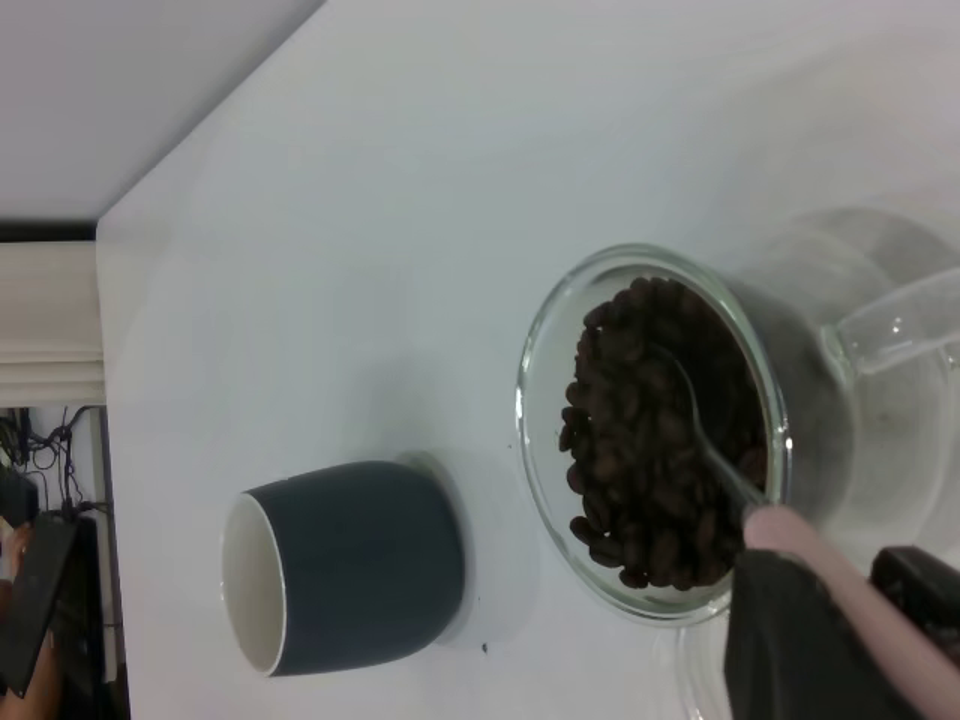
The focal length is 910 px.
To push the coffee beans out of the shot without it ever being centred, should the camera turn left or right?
left
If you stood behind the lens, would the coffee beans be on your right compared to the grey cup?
yes
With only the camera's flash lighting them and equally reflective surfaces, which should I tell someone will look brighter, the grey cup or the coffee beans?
the coffee beans
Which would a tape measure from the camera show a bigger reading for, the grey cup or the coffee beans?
the grey cup
